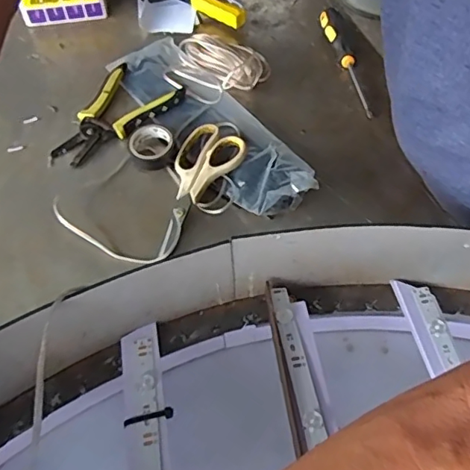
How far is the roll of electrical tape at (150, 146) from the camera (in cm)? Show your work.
Edge pixels: (126, 146), (175, 146)
Real size across the view ≈ 5.5 cm
Apparent size = 175 - 126 = 49 px
Focal length ≈ 520 px
Depth = focal length · real size / apparent size = 520 · 5.5 / 49 = 58.4 cm
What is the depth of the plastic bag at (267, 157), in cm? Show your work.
Edge pixels: (136, 50), (294, 208)
Real size across the view ≈ 26.7 cm
Apparent size = √((294 - 136)² + (208 - 50)²) = 223 px
Depth = focal length · real size / apparent size = 520 · 26.7 / 223 = 62.3 cm
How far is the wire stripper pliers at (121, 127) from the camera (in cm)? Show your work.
Edge pixels: (50, 163), (175, 82)
Real size across the view ≈ 18.0 cm
Apparent size = √((175 - 50)² + (163 - 82)²) = 149 px
Depth = focal length · real size / apparent size = 520 · 18.0 / 149 = 62.8 cm
